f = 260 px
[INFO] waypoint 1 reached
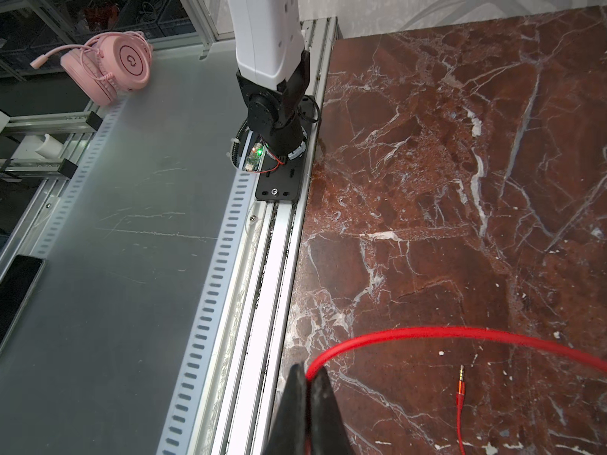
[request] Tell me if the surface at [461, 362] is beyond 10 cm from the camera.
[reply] yep
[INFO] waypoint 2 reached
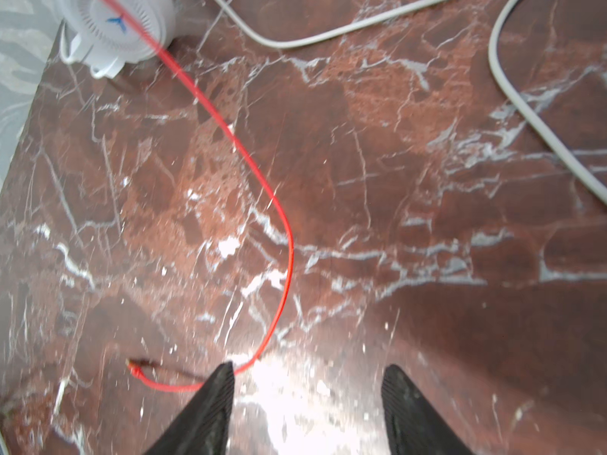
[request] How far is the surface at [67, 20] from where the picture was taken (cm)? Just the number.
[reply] 24
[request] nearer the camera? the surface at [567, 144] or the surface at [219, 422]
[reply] surface at [219, 422]
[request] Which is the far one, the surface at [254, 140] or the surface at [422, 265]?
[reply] surface at [254, 140]
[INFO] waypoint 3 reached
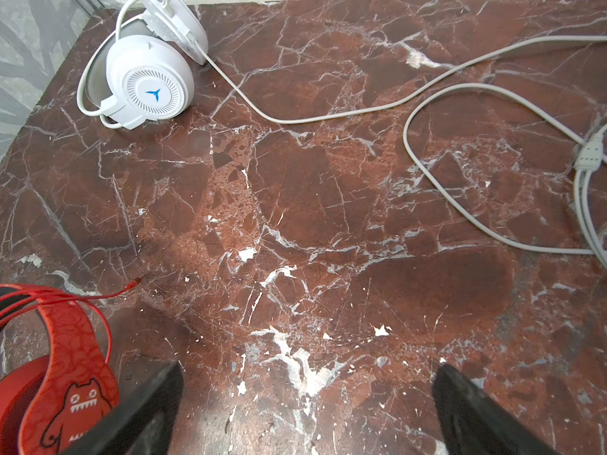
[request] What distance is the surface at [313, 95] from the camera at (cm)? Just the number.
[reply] 33
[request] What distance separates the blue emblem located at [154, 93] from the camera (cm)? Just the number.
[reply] 33
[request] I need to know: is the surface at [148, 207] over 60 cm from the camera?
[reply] nope
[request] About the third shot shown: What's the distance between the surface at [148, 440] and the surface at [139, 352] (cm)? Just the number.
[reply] 26
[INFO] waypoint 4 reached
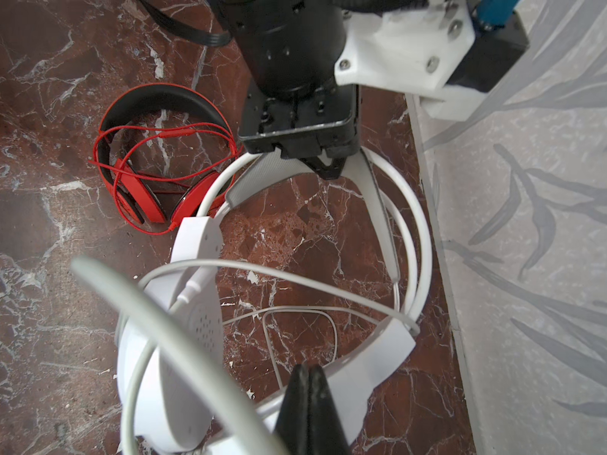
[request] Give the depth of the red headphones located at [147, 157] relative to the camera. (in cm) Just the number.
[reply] 38
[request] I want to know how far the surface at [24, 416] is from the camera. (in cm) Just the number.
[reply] 30
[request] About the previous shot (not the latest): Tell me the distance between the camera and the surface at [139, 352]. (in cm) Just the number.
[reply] 29
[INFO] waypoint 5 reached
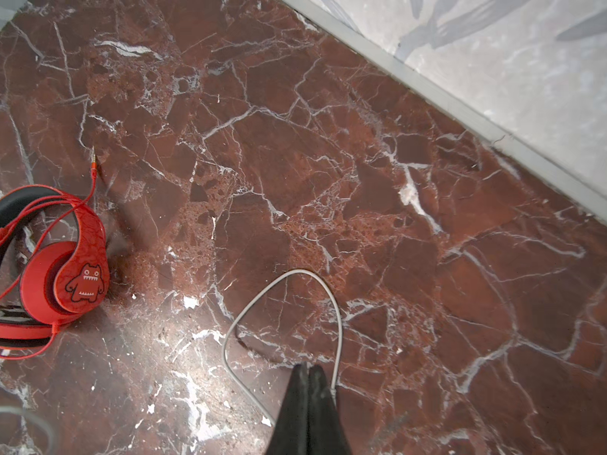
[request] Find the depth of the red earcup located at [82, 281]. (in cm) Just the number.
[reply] 29
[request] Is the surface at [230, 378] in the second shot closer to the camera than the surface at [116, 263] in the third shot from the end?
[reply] yep
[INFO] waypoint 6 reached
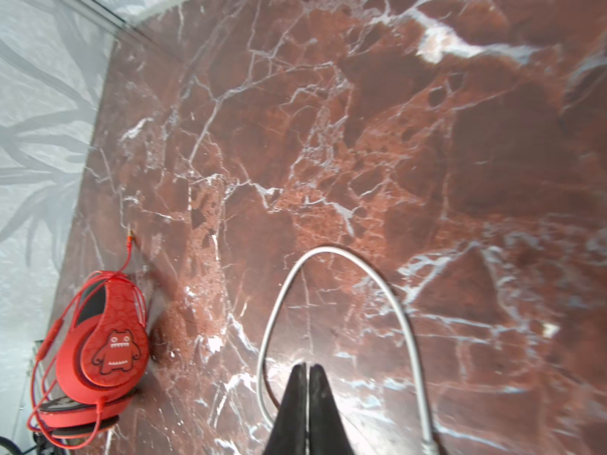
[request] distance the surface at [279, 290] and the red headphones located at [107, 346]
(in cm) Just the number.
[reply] 20
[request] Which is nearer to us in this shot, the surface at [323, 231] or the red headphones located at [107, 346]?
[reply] surface at [323, 231]
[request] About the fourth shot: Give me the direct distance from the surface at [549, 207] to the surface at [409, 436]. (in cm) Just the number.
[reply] 41
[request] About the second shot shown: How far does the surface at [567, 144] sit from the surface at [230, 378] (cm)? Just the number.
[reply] 18
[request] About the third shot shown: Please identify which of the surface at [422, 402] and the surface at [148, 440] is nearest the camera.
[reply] surface at [148, 440]
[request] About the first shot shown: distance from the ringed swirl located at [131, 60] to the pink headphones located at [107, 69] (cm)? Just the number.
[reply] 6
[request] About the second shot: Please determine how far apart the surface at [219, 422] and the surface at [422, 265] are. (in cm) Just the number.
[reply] 12
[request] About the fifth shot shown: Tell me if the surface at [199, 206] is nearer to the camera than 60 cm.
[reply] yep
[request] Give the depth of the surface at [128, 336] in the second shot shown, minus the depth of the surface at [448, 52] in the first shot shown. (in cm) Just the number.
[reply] -19
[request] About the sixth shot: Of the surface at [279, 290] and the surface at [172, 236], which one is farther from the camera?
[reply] surface at [172, 236]
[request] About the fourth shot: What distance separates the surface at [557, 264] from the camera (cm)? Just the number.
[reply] 37
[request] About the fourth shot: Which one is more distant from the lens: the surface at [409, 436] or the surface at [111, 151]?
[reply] surface at [409, 436]
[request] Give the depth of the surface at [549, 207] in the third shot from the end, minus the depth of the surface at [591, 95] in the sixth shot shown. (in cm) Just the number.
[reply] 25
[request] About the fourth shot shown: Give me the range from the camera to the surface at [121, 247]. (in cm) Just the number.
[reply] 35
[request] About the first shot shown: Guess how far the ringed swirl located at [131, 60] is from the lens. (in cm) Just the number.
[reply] 56
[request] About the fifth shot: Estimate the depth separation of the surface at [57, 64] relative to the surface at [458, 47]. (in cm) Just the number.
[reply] 12
